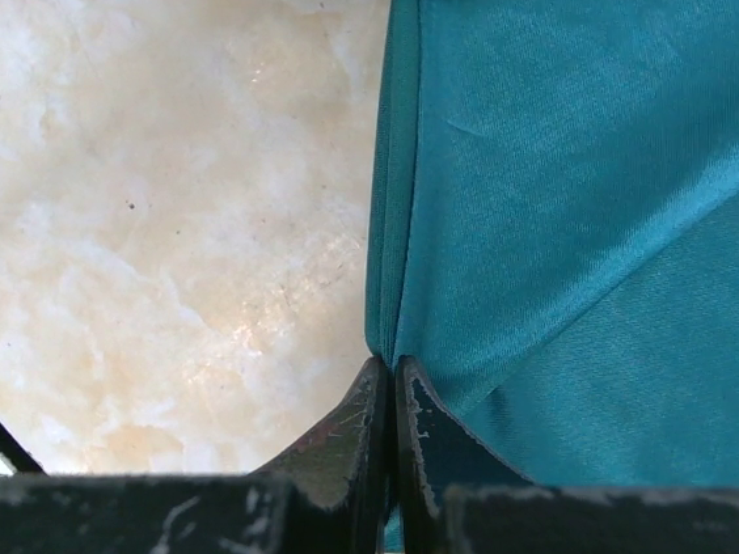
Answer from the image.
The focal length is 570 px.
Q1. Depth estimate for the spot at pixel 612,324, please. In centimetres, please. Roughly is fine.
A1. Looks like 17 centimetres.

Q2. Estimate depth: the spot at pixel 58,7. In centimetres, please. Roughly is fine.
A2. The camera is 17 centimetres from the spot at pixel 58,7.

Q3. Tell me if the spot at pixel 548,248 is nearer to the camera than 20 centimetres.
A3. yes

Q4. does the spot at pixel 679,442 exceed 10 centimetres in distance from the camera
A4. yes

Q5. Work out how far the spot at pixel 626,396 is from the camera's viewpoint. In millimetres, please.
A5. Looks like 169 millimetres.

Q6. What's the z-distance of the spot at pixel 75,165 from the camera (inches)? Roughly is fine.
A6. Its depth is about 7 inches.

